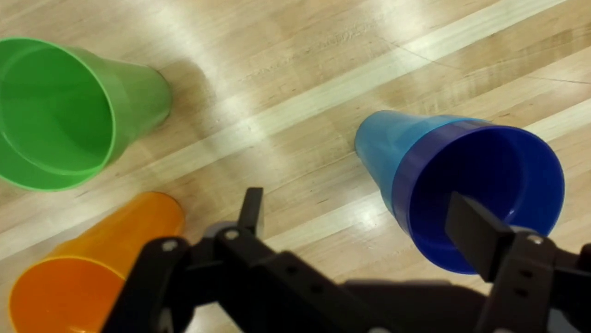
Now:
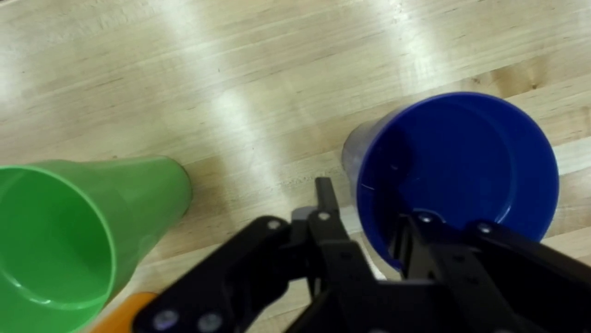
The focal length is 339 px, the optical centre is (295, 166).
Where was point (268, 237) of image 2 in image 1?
on the gripper
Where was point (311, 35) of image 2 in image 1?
out of view
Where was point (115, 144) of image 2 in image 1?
hidden
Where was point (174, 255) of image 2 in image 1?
[166, 156]
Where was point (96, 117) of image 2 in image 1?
[67, 33]
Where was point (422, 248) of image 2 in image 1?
on the gripper
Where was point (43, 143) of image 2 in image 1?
hidden
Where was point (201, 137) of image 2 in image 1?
[169, 40]
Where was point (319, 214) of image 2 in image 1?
on the gripper
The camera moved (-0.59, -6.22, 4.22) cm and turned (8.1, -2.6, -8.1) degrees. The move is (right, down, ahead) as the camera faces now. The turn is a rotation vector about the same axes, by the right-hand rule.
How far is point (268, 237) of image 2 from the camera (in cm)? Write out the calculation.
Same point in image 1: it moves with the camera, so can't triangulate
Estimated depth ≈ 11.0 cm
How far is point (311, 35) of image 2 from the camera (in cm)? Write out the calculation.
Same point in image 1: out of view, so can't triangulate
Estimated depth ≈ 28.7 cm
